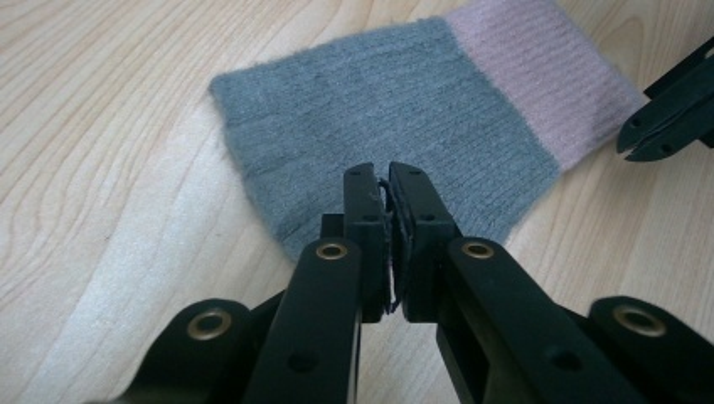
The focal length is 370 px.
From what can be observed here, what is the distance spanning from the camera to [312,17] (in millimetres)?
162

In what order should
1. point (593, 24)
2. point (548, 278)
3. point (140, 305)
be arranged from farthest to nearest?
point (593, 24)
point (548, 278)
point (140, 305)

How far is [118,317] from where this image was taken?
0.117 metres

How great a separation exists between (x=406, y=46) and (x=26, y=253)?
0.157 meters

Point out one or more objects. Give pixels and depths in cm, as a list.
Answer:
- pink ribbed cuff [546,76]: 15.4 cm

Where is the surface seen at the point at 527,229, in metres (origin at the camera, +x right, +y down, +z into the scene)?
(0.067, 0.011, 0.144)

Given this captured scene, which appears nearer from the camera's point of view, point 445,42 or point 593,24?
point 445,42

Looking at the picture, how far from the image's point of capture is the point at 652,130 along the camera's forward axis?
0.417 ft

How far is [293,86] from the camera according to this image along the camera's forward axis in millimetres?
144

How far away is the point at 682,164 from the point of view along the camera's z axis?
0.163m

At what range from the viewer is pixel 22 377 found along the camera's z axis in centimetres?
10.9

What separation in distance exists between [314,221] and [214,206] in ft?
0.121

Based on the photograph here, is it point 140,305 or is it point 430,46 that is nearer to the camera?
point 140,305

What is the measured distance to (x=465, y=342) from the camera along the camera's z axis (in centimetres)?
7.2

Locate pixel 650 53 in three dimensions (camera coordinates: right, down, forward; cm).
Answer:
(14.7, -7.5, 18.1)

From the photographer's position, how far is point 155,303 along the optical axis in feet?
0.392

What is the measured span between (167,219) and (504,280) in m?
0.112

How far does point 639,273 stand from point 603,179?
4.0 centimetres
